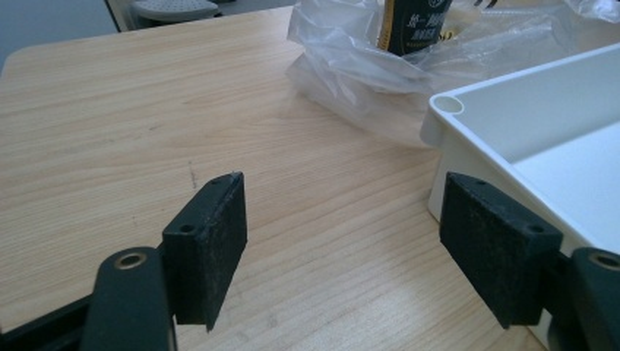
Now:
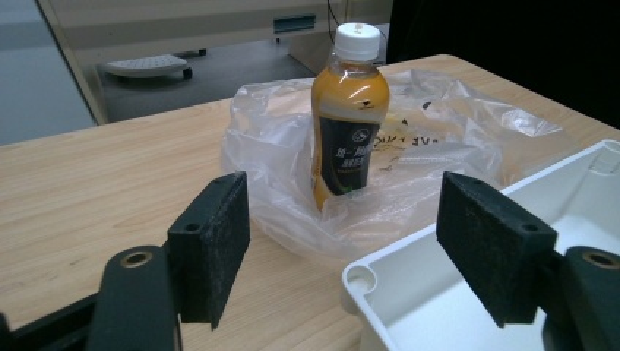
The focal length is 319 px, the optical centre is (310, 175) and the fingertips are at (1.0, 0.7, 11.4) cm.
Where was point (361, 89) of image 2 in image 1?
out of view
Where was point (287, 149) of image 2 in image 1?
[363, 10]
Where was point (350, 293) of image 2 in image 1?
[437, 112]
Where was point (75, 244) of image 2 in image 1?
[151, 115]
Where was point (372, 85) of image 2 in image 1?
out of view
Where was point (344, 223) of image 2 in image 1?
[425, 64]
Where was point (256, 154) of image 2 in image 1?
[331, 18]
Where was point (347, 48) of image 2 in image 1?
out of view
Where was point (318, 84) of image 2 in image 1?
out of view
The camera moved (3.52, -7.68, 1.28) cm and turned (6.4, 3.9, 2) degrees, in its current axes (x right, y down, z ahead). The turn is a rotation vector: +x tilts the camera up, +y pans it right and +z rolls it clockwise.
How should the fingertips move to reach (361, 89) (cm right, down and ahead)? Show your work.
Same point in image 1: out of view, so can't triangulate
Depth by eye ≈ 21.7 cm
Right of the camera = (x − centre x) × depth ÷ focal length = (361 − 310) × 21.7 ÷ 319 = 3.5 cm
Down from the camera = (y − centre y) × depth ÷ focal length = (89 − 175) × 21.7 ÷ 319 = -5.9 cm
Offset = (right, down, depth) − fingertips = (3.5, -5.9, 21.7) − (1.0, 0.7, 11.4) = (2.5, -6.6, 10.3) cm
Between the fingers? no
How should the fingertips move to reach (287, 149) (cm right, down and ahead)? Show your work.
Same point in image 1: (363, 10)
Lens distortion: small
Corrected for the turn = (363, 10) rotated by (-6.4, -3.9, -2) degrees = (334, 53)
Parallax in y = 53 − 149 = -96 px
Pixels from centre = 53 − 175 = -122 px
Depth = (focal length × move down − pixels from centre × move ahead) ÷ parallax = (319 × (-7.68) − (-122) × 1.28) ÷ (-96) = (-2449.92 − (-156.16)) ÷ (-96) = -2293.76 ÷ (-96) = 23.9 cm
Right of the camera = (x − centre x) × depth ÷ focal length = (287 − 310) × 23.9 ÷ 319 = -1.7 cm
Down from the camera = (y − centre y) × depth ÷ focal length = (149 − 175) × 23.9 ÷ 319 = -1.9 cm
Offset = (right, down, depth) − fingertips = (-1.7, -1.9, 23.9) − (1.0, 0.7, 11.4) = (-2.7, -2.6, 12.5) cm
Between the fingers? no
